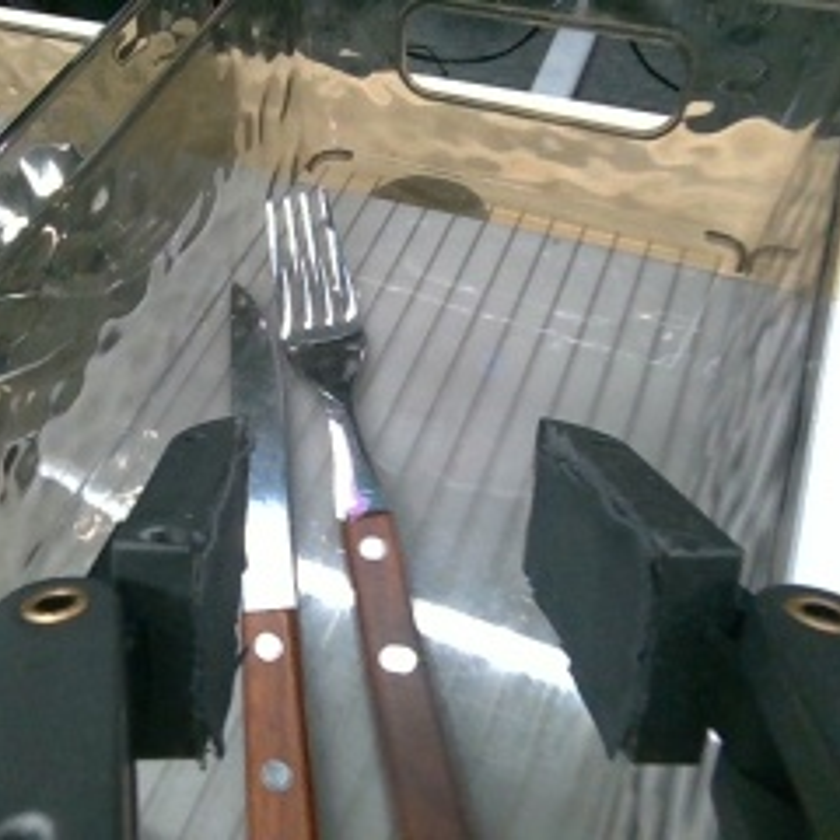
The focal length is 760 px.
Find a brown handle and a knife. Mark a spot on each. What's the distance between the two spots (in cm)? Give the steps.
Brown handle: at (425, 792), depth ≈ 16.1 cm
Knife: at (274, 729), depth ≈ 16.8 cm
Difference across the image ≈ 3.4 cm
Depth difference = 16.8 - 16.1 = 0.7 cm
Straight-line distance = sqrt(difference across the image^2 + depth difference^2) = sqrt(3.4^2 + 0.7^2) = 3.5 cm
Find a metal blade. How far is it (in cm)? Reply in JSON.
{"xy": [271, 593], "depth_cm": 18.7}
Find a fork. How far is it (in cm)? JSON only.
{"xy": [323, 337], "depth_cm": 23.2}
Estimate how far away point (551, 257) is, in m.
0.241
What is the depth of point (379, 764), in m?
0.169
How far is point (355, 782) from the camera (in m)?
0.168
